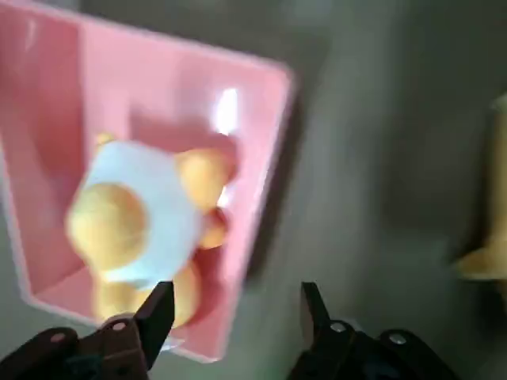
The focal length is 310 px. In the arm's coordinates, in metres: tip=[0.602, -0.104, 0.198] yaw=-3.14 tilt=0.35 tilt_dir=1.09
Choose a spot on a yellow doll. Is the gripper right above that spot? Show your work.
Yellow doll: at (138, 226)
Going straight down, the gripper lands at: (280, 165)
Gap right in the picture ≈ -0.105 m
Gap up in the picture ≈ -0.019 m
Picture right, in the arm's axes = (cos(yaw), sin(yaw)) = (cos(-3.14), sin(-3.14)) = (-1.000, -0.002)
Picture up, in the arm's axes = (-sin(yaw), cos(yaw)) = (0.002, -1.000)
Move = gap right × picture right + gap up × picture up = -0.105 × (-1.000, -0.002) + (-0.019) × (0.002, -1.000) = (0.105, 0.019) m
Target = tip + move = (0.602, -0.104) + (0.105, 0.019) = (0.707, -0.085) m
Length of the move = √(0.105² + 0.019²) = 0.107 m
Lined up (within 0.02 m)? 0.107 ≥ 0.02, so no
